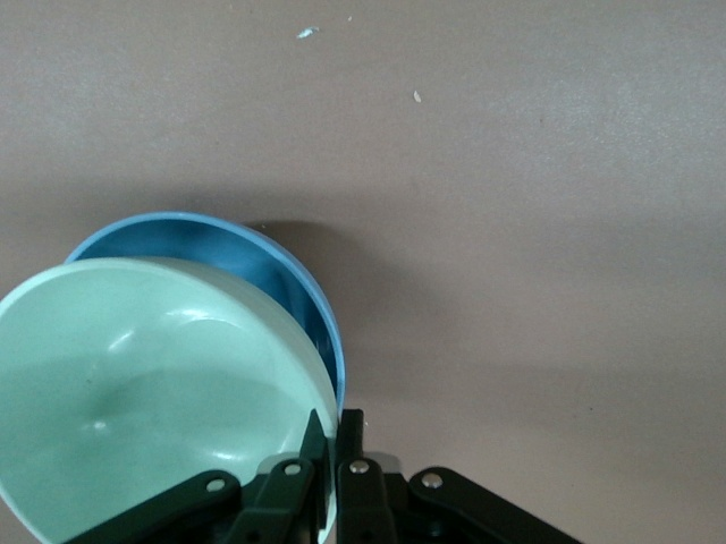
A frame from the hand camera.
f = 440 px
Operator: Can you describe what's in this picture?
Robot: A black gripper is closed on the rim of a pale mint green bowl, with a blue bowl partly hidden behind it on a plain brownish-grey surface.
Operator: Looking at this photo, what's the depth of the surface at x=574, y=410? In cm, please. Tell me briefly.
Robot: Looks like 22.6 cm.
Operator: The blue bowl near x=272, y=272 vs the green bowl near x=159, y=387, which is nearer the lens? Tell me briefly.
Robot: Pretty sure it's the green bowl.
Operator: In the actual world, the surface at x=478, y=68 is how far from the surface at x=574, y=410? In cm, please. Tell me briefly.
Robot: Estimated: 17.6 cm.
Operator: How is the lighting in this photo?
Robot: Rather dim, with soft shadows and some glare.
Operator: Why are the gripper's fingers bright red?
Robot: They aren't red; they're black.
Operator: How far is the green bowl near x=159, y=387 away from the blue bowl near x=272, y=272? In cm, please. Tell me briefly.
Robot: Approximately 7.2 cm.
